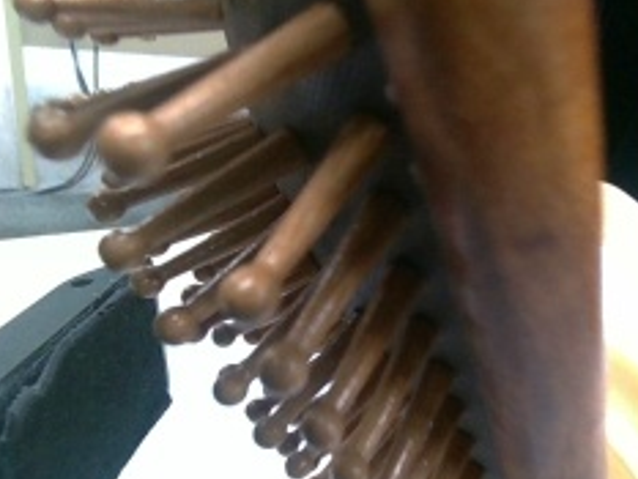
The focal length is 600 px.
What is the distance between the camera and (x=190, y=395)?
0.24 metres

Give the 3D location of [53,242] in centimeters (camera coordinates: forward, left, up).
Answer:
(32.8, 13.6, -0.2)

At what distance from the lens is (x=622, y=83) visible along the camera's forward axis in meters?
1.12

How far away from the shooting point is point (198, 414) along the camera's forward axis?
23.5 centimetres

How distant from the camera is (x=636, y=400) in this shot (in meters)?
0.15

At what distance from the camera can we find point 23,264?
0.31 m

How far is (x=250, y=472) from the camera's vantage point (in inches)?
8.62

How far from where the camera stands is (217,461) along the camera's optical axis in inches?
8.68

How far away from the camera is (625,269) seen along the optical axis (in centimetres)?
37.9

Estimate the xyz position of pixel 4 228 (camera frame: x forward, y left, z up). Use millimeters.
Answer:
(1348, 657, 21)

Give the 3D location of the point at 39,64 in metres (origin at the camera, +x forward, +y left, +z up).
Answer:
(1.345, 0.578, 0.366)

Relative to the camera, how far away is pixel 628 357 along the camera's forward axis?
0.510 ft
